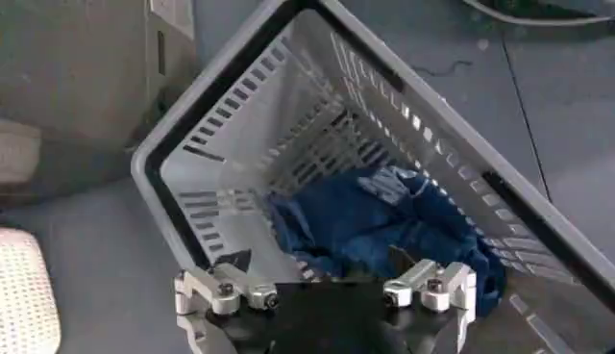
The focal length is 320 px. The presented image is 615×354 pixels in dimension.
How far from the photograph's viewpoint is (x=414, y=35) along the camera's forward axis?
66.0 cm

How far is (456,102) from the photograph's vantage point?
24.06 inches

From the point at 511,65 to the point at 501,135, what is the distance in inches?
5.23

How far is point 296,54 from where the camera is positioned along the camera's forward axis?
0.503m

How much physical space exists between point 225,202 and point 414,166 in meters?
0.375

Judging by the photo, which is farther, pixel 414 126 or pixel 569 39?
pixel 569 39

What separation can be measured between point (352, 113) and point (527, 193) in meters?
0.444

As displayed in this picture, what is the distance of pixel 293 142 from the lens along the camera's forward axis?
70.8 centimetres

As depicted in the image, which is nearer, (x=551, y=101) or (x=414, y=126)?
(x=414, y=126)

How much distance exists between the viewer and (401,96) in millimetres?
364

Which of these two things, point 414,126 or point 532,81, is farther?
point 532,81

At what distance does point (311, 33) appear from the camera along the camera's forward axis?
0.461m

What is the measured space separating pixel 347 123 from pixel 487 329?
1.545ft

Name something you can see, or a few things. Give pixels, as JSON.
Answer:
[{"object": "blue garment", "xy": [374, 216]}]

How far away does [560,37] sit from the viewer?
22.21 inches

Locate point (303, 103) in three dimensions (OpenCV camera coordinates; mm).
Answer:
(-10, -153, 626)

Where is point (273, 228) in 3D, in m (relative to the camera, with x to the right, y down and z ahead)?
(-0.077, 0.104, 0.698)

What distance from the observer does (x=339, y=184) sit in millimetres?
651
